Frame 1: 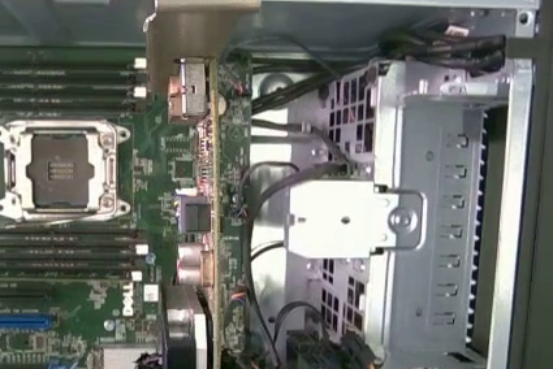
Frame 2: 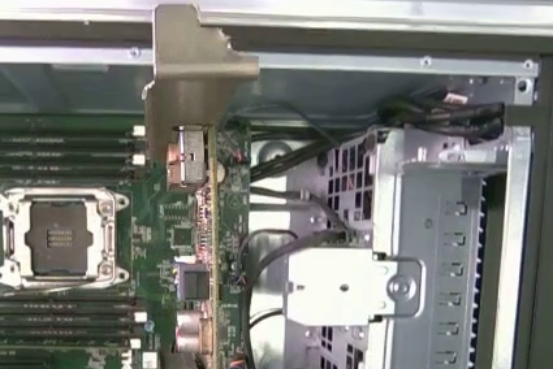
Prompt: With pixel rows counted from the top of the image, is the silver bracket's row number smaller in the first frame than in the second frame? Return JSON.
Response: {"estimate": "yes"}

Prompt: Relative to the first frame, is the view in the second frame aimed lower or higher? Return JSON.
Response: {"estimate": "higher"}

